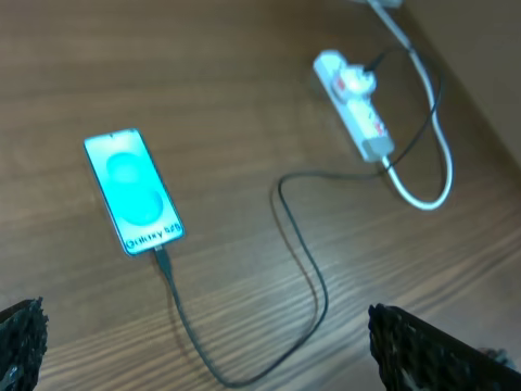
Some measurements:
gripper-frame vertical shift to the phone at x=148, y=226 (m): 0.126 down
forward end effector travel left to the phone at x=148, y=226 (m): 0.260
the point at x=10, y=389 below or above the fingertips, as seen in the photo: below
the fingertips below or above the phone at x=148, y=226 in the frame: below
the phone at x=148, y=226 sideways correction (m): 0.074 left
